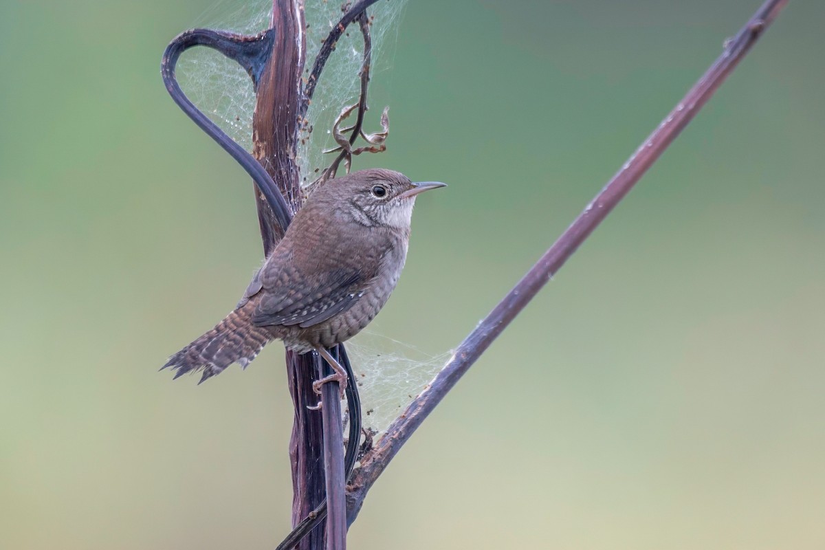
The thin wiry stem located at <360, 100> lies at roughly 372 millimeters from the camera.
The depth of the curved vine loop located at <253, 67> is 363 millimeters.
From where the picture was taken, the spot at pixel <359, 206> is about 424 millimeters away.
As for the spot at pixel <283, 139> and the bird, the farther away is the bird.
